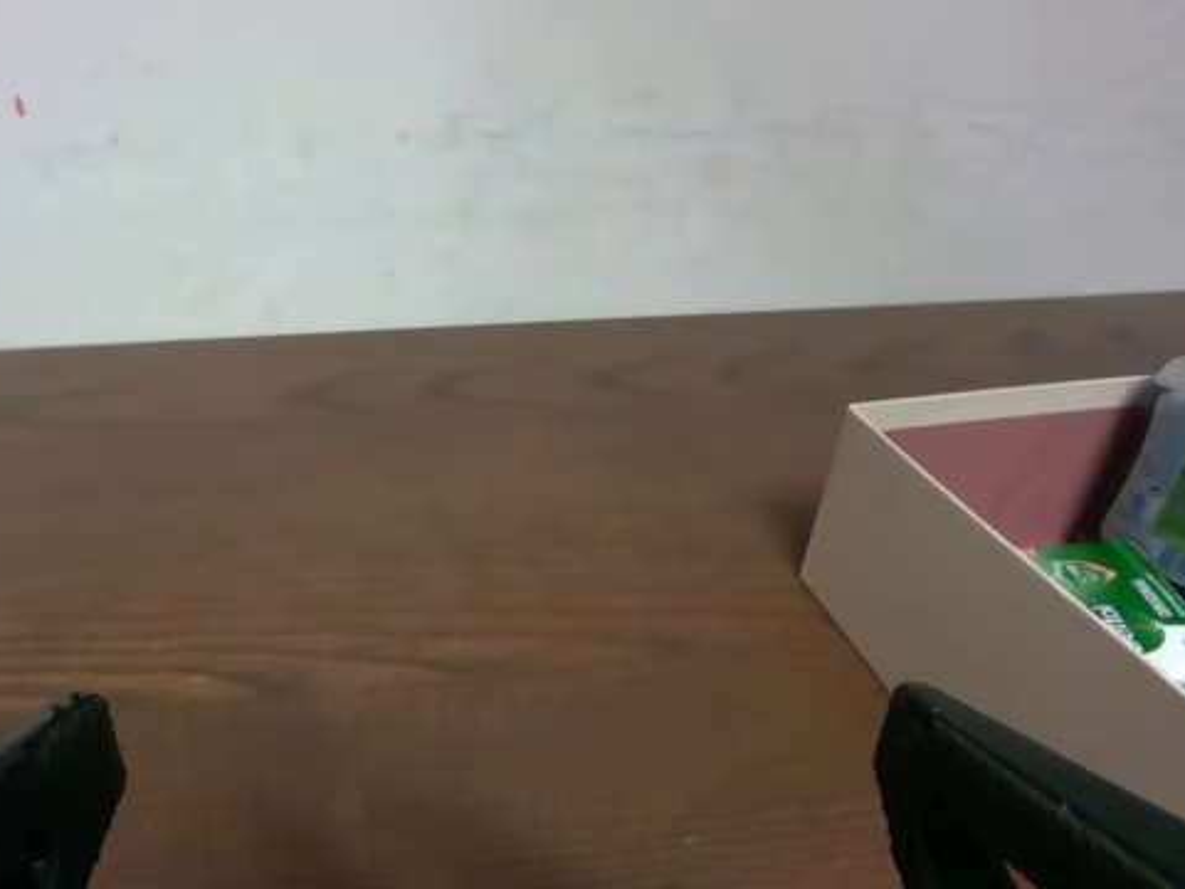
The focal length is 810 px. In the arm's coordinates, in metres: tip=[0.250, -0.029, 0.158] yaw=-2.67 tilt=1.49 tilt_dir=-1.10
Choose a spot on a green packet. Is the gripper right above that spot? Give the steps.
Green packet: pixel (1131, 593)
Where the gripper would land: below the image
Offset right in the image ≈ 0.258 m
Offset up in the image ≈ 0.173 m
Image right, in the arm's axes = (cos(yaw), sin(yaw)) = (cos(-2.67), sin(-2.67)) = (-0.891, -0.454)
Image up, in the arm's axes = (-sin(yaw), cos(yaw)) = (0.454, -0.891)
Move = offset right × image right + offset up × image up = 0.258 × (-0.891, -0.454) + 0.173 × (0.454, -0.891) = (-0.151, -0.271) m
Goal = tip + move = (0.250, -0.029) + (-0.151, -0.271) = (0.099, -0.300) m
Distance to move = √((-0.151)² + (-0.271)²) = 0.310 m
Lined up (within 0.02 m)? 0.310 ≥ 0.02, so no
